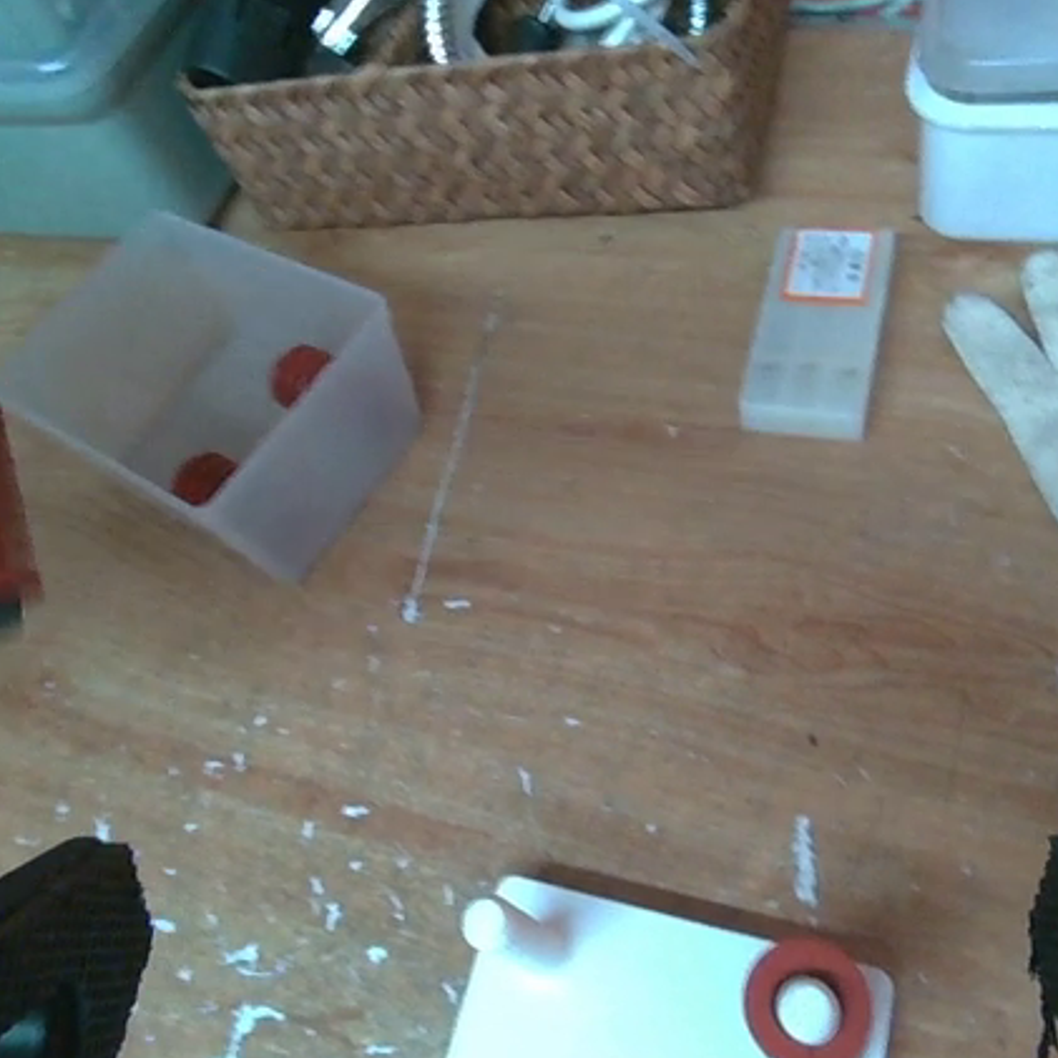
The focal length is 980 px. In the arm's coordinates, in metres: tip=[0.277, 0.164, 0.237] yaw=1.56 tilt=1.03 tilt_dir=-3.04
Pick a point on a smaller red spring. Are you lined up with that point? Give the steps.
Smaller red spring: pixel (807, 1008)
Spot straight below the gripper: (740, 1045)
Offset right in the image: about 0.019 m
Offset up in the image: about 0.003 m
Image right, in the arm's axes = (cos(yaw), sin(yaw)) = (cos(1.56), sin(1.56)) = (0.011, 1.000)
Image up, in the arm's axes = (-sin(yaw), cos(yaw)) = (-1.000, 0.011)
Move = offset right * image right + offset up * image up = 0.019 * (0.011, 1.000) + 0.003 * (-1.000, 0.011) = (-0.003, 0.019) m
Goal = tip + move = (0.277, 0.164) + (-0.003, 0.019) = (0.274, 0.183) m
Distance to move = sqrt((-0.003)^2 + 0.019^2) = 0.019 m
Lined up (within 0.02 m)? 0.019 < 0.02, so yes
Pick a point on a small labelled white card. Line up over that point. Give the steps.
Small labelled white card: pixel (815, 332)
Spot straight below the gripper: (740, 1045)
Offset right in the image: about 0.049 m
Offset up in the image: about 0.250 m
Image right, in the arm's axes = (cos(yaw), sin(yaw)) = (cos(1.56), sin(1.56)) = (0.011, 1.000)
Image up, in the arm's axes = (-sin(yaw), cos(yaw)) = (-1.000, 0.011)
Move = offset right * image right + offset up * image up = 0.049 * (0.011, 1.000) + 0.250 * (-1.000, 0.011) = (-0.249, 0.052) m
Goal = tip + move = (0.277, 0.164) + (-0.249, 0.052) = (0.028, 0.216) m
Distance to move = sqrt((-0.249)^2 + 0.052^2) = 0.254 m
Lined up before moving (within 0.02 m)? 0.254 >= 0.02, so no
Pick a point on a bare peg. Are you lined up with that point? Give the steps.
Bare peg: pixel (501, 928)
Spot straight below the gripper: (740, 1045)
Offset right in the image: about -0.053 m
Offset up in the image: about 0.022 m
Image right, in the arm's axes = (cos(yaw), sin(yaw)) = (cos(1.56), sin(1.56)) = (0.011, 1.000)
Image up, in the arm's axes = (-sin(yaw), cos(yaw)) = (-1.000, 0.011)
Move = offset right * image right + offset up * image up = -0.053 * (0.011, 1.000) + 0.022 * (-1.000, 0.011) = (-0.023, -0.053) m
Goal = tip + move = (0.277, 0.164) + (-0.023, -0.053) = (0.254, 0.111) m
Distance to move = sqrt((-0.023)^2 + (-0.053)^2) = 0.058 m
Lined up (within 0.02 m)? 0.058 >= 0.02, so no
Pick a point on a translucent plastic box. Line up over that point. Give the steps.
Translucent plastic box: pixel (325, 461)
Spot straight below the gripper: (740, 1045)
Offset right in the image: about -0.142 m
Offset up in the image: about 0.202 m
Image right, in the arm's axes = (cos(yaw), sin(yaw)) = (cos(1.56), sin(1.56)) = (0.011, 1.000)
Image up, in the arm's axes = (-sin(yaw), cos(yaw)) = (-1.000, 0.011)
Move = offset right * image right + offset up * image up = -0.142 * (0.011, 1.000) + 0.202 * (-1.000, 0.011) = (-0.204, -0.140) m
Goal = tip + move = (0.277, 0.164) + (-0.204, -0.140) = (0.073, 0.024) m
Distance to move = sqrt((-0.204)^2 + (-0.140)^2) = 0.247 m
Lined up before moving (within 0.02 m)? 0.247 >= 0.02, so no
